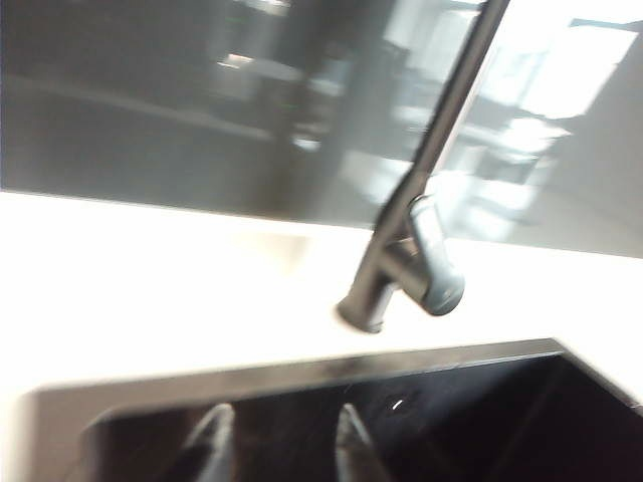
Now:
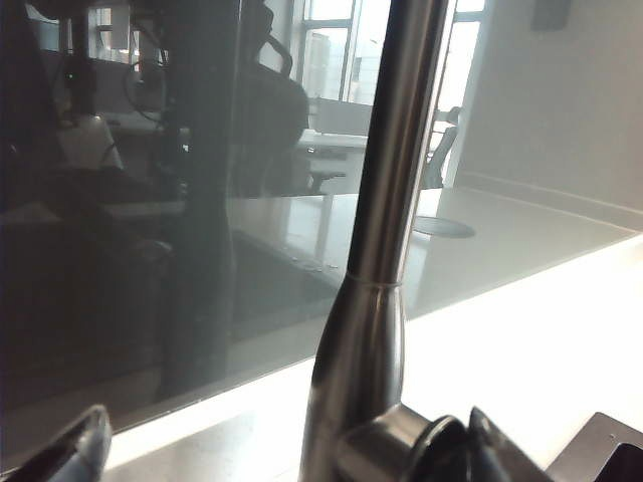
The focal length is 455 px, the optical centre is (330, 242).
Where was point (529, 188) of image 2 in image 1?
[559, 178]
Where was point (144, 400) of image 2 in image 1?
[278, 215]
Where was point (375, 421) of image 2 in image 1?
[397, 241]
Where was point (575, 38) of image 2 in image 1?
[625, 71]
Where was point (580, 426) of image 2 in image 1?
[534, 336]
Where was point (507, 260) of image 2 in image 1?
[527, 228]
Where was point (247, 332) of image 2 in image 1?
[337, 201]
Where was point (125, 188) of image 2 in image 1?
[304, 98]
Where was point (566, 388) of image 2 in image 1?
[537, 319]
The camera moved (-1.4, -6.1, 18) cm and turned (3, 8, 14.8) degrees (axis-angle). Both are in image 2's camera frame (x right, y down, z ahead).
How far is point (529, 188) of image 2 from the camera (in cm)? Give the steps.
Same point in image 1: (559, 178)
Lens distortion: small
Corrected for the turn = (559, 178) rotated by (-3, -8, -14.8) degrees = (464, 160)
Parallax in x = 464 - 529 = -65 px
Pixels from centre = 464 - 330 = 134 px
Depth = (focal length * move right - pixels from centre * move ahead) / parallax = (455 * (-1.4) - 134 * 18) / (-65) = (-637 - 2412) / (-65) = -3049 / (-65) = 46.9 cm
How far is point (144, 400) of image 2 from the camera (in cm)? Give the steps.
Same point in image 1: (278, 215)
Lens distortion: small
Corrected for the turn = (278, 215) rotated by (-3, -8, -14.8) degrees = (211, 261)
Parallax in y = 261 - 400 = -139 px
Pixels from centre = 261 - 242 = 19 px
Depth = (focal length * move down - pixels from centre * move ahead) / parallax = (455 * (-6.1) - 19 * 18) / (-139) = (-2775.5 - 342) / (-139) = -3117.5 / (-139) = 22.4 cm
